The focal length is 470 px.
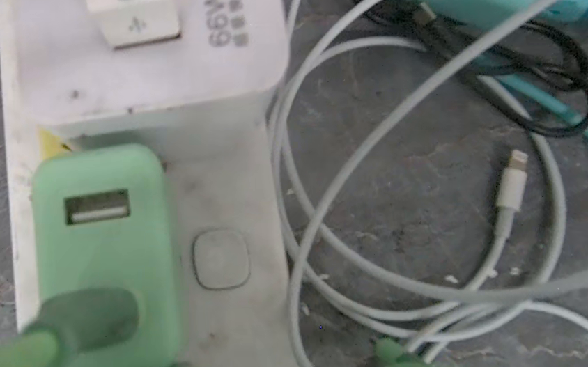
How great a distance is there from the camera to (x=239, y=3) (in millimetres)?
86

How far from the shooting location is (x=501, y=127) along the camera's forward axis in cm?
19.0

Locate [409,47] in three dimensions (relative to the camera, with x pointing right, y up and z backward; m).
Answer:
(0.038, 0.045, -0.187)

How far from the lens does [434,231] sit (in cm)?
17.8

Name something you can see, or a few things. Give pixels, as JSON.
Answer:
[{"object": "strip", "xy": [233, 182]}]

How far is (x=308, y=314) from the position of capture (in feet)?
0.54

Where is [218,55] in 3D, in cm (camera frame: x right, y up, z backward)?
(-1.4, 2.2, -8.4)

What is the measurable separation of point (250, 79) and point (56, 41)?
0.04 metres

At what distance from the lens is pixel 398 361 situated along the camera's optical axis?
0.499ft

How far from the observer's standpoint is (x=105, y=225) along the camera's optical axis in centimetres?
8.1

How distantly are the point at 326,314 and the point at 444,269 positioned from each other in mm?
42

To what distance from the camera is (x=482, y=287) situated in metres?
0.18

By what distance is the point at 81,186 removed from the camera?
0.266 ft

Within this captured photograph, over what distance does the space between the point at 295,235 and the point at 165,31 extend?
0.320 ft

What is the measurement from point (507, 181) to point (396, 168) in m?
0.04

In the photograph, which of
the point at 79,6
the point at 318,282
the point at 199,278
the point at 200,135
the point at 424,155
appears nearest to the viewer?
the point at 79,6

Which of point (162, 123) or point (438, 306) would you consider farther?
point (438, 306)

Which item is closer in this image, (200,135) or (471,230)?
(200,135)
